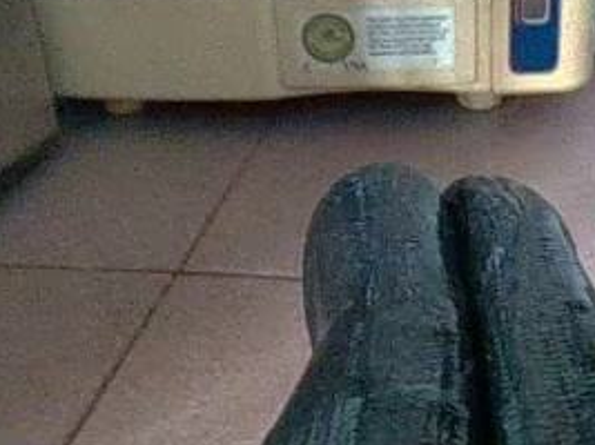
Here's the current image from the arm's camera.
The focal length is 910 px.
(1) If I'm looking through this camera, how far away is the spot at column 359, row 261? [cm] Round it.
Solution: Around 8 cm.
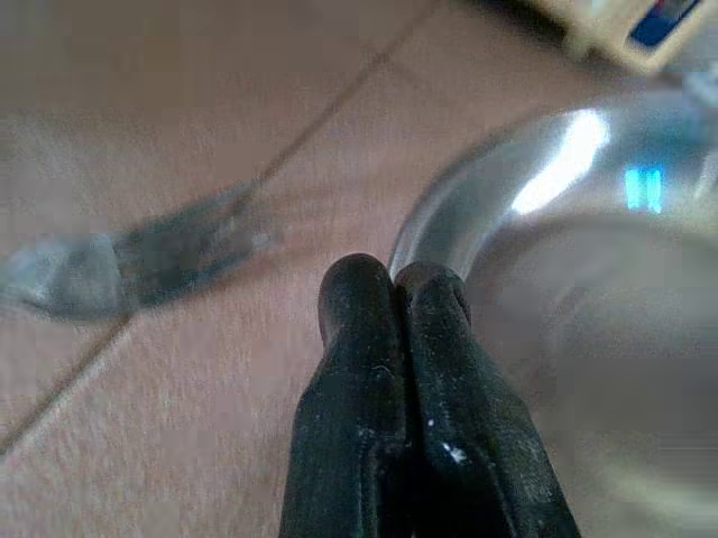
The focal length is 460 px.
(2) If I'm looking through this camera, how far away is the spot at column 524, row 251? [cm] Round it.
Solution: Around 16 cm.
